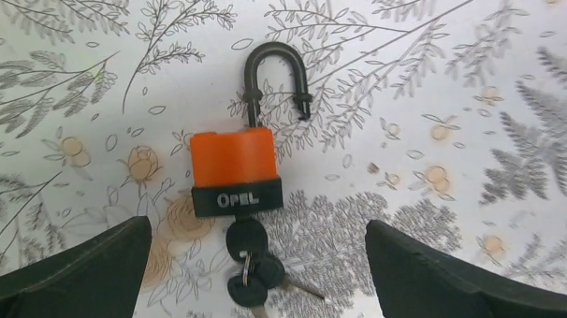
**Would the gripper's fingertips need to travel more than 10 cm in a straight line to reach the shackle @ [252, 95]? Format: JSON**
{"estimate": false}

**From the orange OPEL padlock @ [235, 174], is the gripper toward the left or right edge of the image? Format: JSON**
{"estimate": "right"}

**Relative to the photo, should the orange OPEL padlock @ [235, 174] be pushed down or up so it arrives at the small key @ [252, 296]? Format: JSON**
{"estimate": "down"}

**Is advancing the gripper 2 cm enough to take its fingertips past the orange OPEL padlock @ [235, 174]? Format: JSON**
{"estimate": false}

